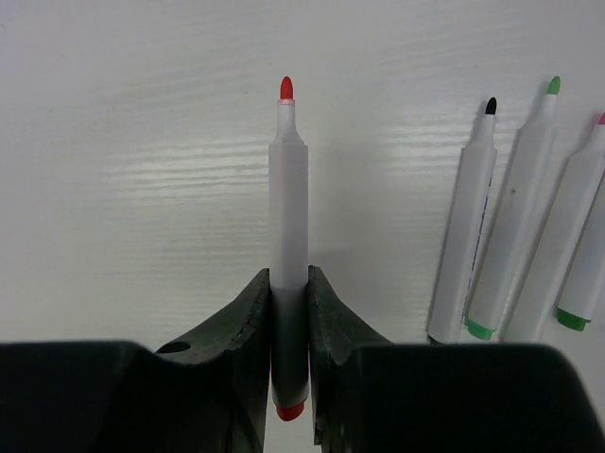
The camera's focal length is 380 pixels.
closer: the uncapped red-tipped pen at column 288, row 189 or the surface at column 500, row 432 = The surface at column 500, row 432.
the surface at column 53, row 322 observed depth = 20 centimeters.
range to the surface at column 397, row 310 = 18 centimeters.
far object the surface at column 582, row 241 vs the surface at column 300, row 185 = The surface at column 582, row 241.
